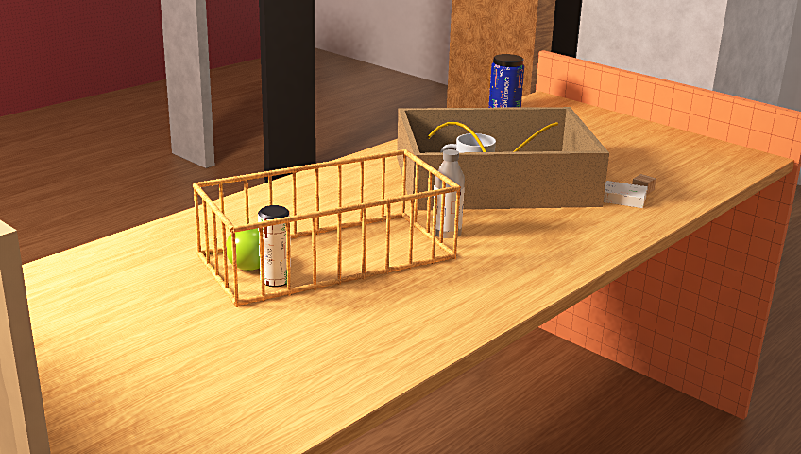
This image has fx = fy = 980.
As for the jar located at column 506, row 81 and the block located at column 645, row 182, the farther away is the jar.
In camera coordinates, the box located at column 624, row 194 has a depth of 2.0 meters.
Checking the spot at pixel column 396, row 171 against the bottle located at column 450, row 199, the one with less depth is the bottle located at column 450, row 199.
